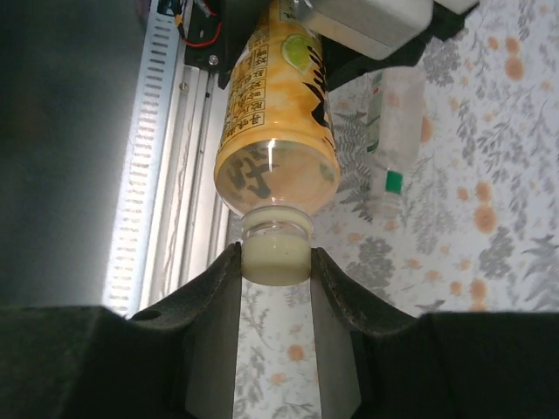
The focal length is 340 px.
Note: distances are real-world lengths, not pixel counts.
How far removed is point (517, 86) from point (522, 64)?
43 millimetres

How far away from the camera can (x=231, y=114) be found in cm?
17.4

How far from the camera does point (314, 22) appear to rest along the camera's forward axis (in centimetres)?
11.7

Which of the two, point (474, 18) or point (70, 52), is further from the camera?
point (474, 18)

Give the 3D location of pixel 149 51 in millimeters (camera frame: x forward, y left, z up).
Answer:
(422, 163, 195)

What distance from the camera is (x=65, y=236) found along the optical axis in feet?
1.244

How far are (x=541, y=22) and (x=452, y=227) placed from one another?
409mm

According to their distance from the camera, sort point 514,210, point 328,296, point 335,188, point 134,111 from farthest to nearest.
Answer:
1. point 514,210
2. point 134,111
3. point 335,188
4. point 328,296

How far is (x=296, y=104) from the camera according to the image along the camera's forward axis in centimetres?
16.2

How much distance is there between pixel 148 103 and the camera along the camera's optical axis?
0.415 meters

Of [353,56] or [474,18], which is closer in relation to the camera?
[353,56]

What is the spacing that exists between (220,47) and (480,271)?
483 mm

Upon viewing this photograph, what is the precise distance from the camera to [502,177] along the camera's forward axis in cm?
53.4

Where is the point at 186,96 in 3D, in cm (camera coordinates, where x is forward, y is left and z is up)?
(42.7, 11.8, 14.0)

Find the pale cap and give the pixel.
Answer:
(275, 256)

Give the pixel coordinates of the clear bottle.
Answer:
(400, 113)

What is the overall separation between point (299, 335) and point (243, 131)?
1.117 ft

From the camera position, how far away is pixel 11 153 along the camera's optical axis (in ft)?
1.227

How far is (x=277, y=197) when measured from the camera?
0.157 metres
